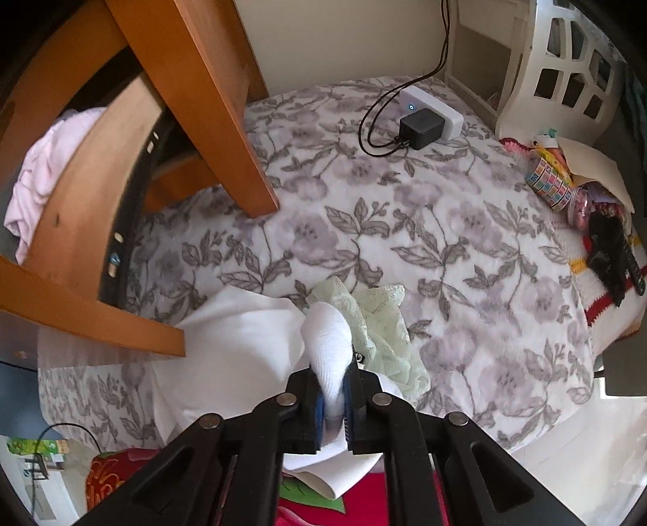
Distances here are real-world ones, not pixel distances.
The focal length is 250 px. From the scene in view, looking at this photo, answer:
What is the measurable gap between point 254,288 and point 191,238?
0.140m

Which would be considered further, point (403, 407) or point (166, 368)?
point (166, 368)

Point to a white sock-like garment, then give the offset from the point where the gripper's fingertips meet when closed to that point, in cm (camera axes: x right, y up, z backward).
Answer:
[328,344], offset (-0.1, 1.2, 2.8)

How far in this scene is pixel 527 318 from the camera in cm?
21.7

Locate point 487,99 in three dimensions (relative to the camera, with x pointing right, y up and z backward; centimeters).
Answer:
(38.8, 45.1, -37.9)

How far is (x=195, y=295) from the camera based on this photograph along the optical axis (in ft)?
0.945

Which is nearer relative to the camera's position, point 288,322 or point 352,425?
point 352,425

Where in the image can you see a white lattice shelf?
[566,73]

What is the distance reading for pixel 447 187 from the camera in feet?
0.932

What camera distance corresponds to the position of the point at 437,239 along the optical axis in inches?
10.39

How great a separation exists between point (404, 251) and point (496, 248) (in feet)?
0.396

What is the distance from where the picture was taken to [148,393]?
0.835 feet

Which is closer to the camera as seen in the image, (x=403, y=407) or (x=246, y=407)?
(x=403, y=407)

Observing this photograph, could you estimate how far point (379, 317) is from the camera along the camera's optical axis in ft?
0.724

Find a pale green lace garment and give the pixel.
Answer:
[376, 324]

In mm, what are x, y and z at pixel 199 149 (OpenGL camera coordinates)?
(-123, 131, -191)

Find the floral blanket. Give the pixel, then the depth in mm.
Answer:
(465, 243), 258 mm

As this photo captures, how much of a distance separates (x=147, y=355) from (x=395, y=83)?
603mm

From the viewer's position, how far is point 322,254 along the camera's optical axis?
0.913ft

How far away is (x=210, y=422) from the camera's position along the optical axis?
6.0 centimetres

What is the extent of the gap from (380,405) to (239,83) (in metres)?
0.435
